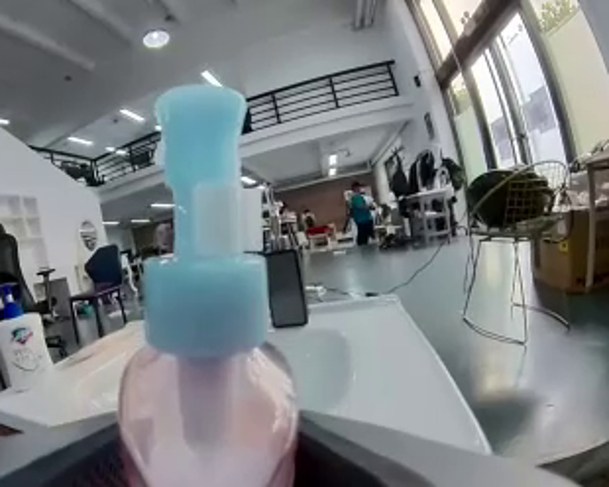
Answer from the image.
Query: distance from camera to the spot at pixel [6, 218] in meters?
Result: 2.6 m
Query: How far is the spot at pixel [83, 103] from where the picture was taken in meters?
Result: 6.1 m
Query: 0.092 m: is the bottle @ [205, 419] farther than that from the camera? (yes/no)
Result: no
